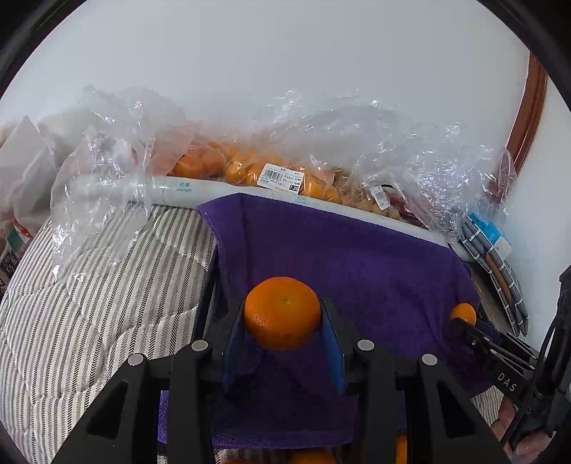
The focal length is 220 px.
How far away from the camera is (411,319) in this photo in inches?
7.56

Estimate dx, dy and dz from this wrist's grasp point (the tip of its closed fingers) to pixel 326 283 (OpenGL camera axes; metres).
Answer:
(0.041, 0.000, -0.072)

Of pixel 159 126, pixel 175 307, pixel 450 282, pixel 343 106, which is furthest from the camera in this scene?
pixel 343 106

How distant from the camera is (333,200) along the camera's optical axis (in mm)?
291

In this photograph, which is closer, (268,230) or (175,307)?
(175,307)

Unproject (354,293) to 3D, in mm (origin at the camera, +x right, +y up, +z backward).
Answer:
(69, -45, -202)

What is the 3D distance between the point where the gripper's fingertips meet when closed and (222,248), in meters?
0.064

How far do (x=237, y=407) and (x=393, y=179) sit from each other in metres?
0.342

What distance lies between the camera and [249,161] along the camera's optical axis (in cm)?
29.2

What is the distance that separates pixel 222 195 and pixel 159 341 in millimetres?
153

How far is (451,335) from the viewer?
17.7 cm

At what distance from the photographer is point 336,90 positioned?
0.907ft

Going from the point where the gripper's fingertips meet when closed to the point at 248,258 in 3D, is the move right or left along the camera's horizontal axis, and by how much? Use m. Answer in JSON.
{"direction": "left", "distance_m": 0.030}

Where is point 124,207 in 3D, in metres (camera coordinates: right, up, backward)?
(-0.189, 0.047, -0.210)

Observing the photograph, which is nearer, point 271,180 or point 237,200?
point 237,200

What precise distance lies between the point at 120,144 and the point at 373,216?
0.315 meters

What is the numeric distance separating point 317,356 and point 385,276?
13.0 centimetres

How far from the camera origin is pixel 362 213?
262 mm

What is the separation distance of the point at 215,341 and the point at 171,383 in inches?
1.08

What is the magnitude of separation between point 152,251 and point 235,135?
216 mm

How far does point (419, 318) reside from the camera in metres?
0.194

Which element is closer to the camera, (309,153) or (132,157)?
(132,157)

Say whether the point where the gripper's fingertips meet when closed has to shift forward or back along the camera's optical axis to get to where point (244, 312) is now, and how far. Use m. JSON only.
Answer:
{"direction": "back", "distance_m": 0.025}

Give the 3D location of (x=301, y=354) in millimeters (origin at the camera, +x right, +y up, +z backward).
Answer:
(14, -79, -146)

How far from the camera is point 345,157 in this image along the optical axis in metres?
0.321

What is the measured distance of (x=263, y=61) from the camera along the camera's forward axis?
24.0 cm

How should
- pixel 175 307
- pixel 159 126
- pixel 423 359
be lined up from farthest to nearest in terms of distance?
pixel 159 126, pixel 175 307, pixel 423 359
